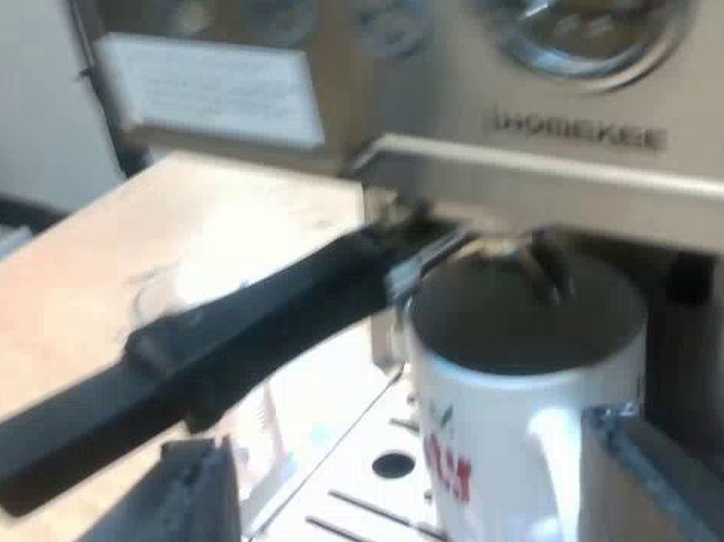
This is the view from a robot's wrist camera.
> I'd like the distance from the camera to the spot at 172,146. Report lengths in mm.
282
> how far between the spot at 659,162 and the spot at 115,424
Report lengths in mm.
144
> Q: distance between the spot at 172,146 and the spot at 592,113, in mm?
135
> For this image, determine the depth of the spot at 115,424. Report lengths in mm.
234
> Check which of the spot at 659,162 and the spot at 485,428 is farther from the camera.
spot at 485,428
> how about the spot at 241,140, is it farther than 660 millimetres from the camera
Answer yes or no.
No
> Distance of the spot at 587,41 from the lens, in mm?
190
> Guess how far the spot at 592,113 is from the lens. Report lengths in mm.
198
